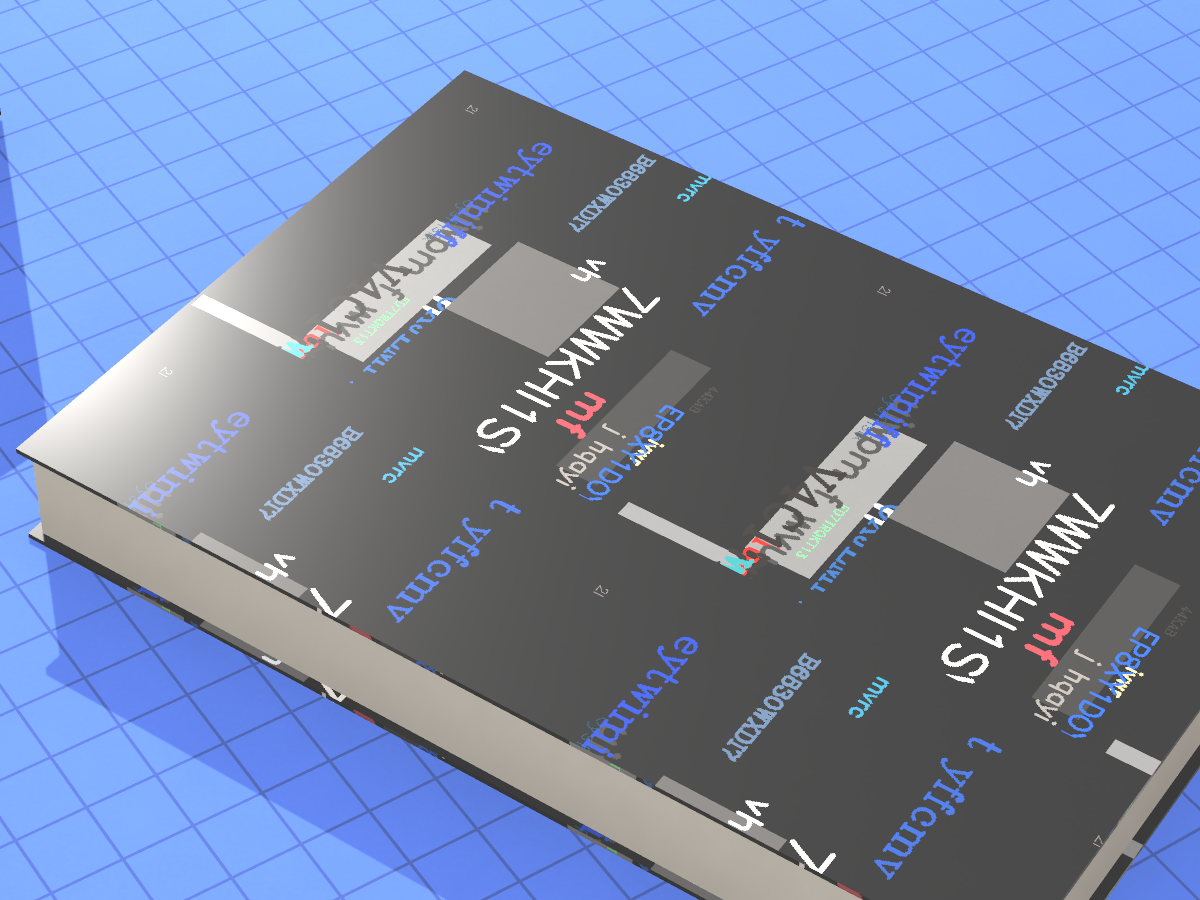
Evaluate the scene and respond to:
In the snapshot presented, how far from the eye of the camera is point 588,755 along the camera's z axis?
49.4cm

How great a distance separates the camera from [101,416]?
54.2cm

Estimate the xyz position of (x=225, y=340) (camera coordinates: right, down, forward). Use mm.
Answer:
(-65, -19, 557)

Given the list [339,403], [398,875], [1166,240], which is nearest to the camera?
[398,875]

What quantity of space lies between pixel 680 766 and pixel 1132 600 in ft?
0.271

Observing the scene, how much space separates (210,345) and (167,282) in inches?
1.89

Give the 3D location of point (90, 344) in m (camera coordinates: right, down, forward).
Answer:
(-0.094, -0.019, 0.587)

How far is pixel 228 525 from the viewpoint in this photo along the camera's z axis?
1.719 feet

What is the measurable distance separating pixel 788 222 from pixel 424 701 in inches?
4.95

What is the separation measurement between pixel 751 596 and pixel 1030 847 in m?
0.065

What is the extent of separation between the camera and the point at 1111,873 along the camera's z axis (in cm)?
50.1

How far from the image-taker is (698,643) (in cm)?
50.7

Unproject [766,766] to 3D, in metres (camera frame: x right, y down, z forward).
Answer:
(0.026, 0.049, 0.489)

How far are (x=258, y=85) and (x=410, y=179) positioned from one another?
6.8cm

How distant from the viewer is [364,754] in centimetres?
51.7

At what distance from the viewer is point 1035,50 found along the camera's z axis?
0.659 meters

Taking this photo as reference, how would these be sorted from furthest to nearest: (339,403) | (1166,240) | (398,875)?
(1166,240) > (339,403) > (398,875)

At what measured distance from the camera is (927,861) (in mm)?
476

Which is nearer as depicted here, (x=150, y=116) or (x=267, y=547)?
(x=267, y=547)

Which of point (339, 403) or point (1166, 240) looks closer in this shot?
point (339, 403)

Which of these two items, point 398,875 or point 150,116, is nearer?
point 398,875

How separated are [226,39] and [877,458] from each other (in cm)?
19.0

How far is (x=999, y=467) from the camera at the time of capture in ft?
1.765
